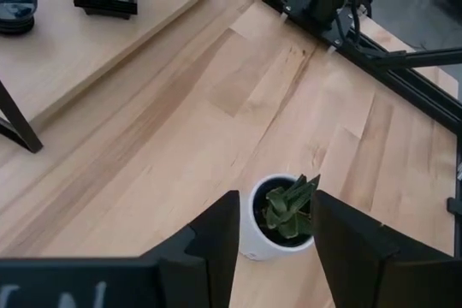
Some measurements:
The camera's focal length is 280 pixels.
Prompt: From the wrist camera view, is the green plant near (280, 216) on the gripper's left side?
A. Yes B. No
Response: B

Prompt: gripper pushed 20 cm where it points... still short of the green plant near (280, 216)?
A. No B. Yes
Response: A

